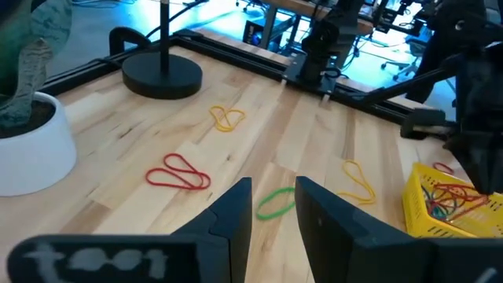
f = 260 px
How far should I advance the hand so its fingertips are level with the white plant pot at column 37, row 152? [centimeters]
14.0 cm
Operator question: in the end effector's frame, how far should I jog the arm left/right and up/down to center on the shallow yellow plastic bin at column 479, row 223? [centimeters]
Right 32.6 cm and down 18.3 cm
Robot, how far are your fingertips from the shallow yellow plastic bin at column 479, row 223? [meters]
0.432 m
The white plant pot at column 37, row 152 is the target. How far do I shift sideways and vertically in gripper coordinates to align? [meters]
Left 0.230 m and down 0.040 m
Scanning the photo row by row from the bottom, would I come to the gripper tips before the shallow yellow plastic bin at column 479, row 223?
No
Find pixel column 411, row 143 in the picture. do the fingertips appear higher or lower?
Lower
